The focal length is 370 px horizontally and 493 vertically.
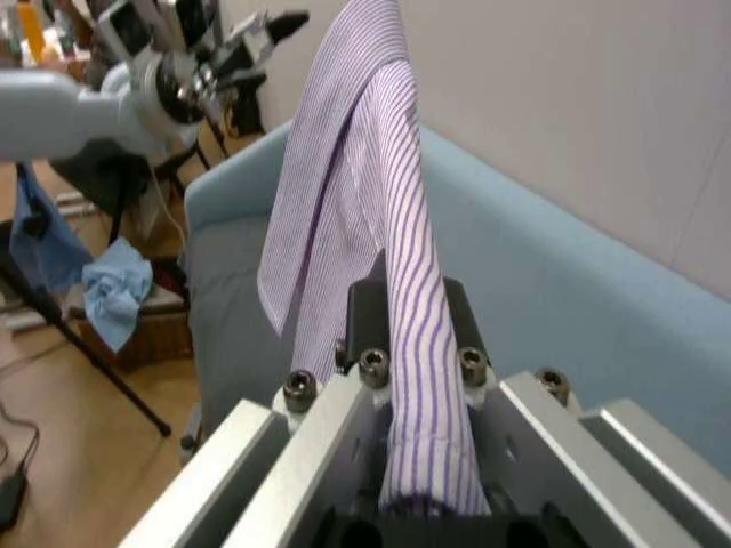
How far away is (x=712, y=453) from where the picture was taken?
0.52 m

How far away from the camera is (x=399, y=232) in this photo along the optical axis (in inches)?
4.88

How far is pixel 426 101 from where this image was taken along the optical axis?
1.09m

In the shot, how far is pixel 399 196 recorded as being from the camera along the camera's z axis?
0.13m

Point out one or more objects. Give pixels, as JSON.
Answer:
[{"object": "striped cloth", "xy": [394, 297]}, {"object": "blue cloth", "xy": [114, 284]}]

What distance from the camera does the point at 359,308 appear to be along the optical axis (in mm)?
119
